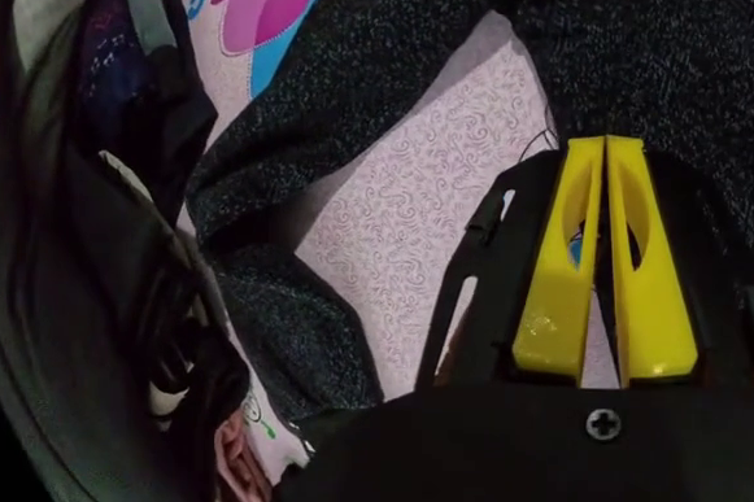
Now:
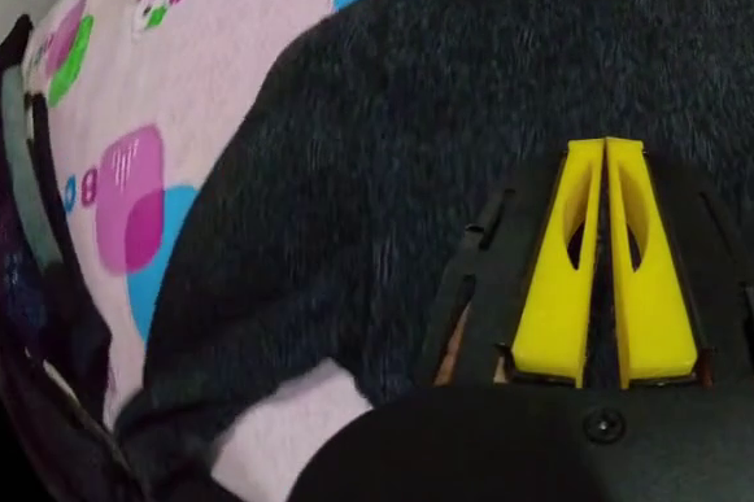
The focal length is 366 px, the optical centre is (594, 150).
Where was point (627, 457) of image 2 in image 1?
on the gripper
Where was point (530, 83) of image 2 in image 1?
out of view
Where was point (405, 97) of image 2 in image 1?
out of view
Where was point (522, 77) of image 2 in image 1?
out of view
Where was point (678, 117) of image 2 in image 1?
out of view
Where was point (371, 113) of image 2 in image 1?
out of view
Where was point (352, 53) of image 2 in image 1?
out of view
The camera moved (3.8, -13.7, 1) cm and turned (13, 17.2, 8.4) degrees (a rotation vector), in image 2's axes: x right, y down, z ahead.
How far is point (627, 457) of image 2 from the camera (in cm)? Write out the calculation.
Same point in image 1: it moves with the camera, so can't triangulate
Estimated depth ≈ 4.3 cm
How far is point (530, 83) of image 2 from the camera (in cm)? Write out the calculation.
Same point in image 1: out of view, so can't triangulate
Estimated depth ≈ 27.1 cm
